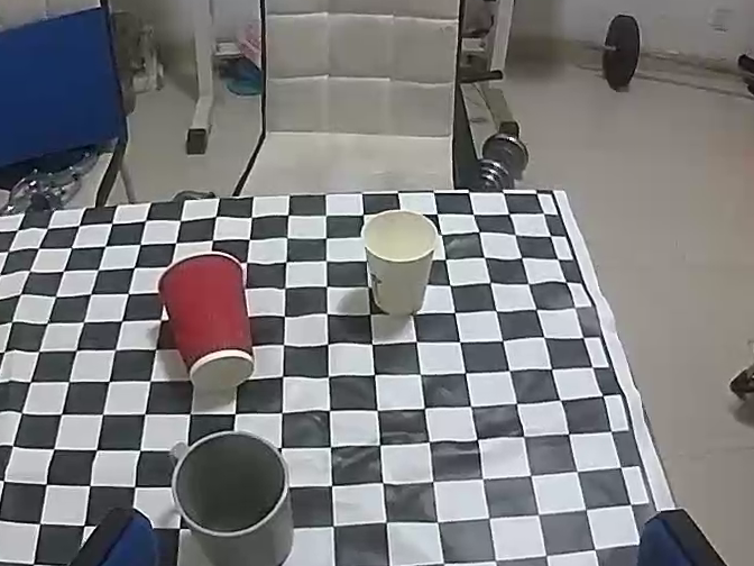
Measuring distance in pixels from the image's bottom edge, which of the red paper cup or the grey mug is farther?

the red paper cup

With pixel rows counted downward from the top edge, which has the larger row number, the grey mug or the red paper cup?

the grey mug

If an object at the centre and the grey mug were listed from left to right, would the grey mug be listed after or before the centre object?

before

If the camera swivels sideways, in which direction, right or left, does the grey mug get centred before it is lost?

left

